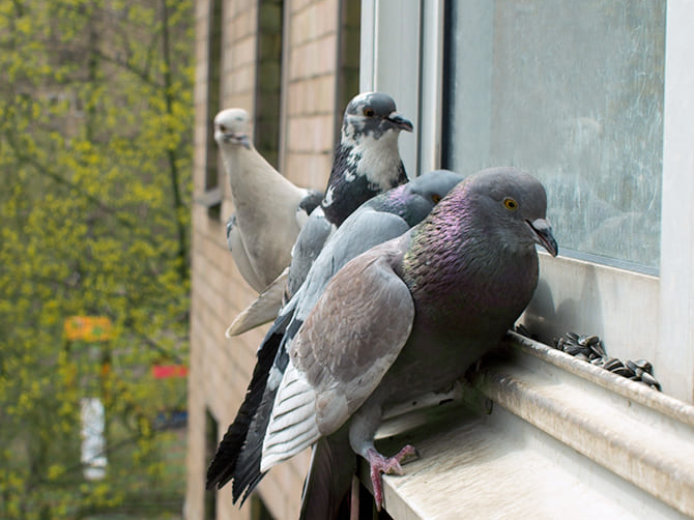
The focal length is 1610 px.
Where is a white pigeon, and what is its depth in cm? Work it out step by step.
Position in the image: (259, 204)
Opposite edges: (236, 109), (276, 277)
Size in the image = √((276 - 236)² + (277 - 109)²) = 173 px
True size ≈ 18.0 cm
Distance = focal length × true size / size in the image = 1610 × 18.0 / 173 = 167.5 cm
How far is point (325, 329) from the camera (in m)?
1.207
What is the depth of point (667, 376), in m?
1.054
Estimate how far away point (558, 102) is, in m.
1.288
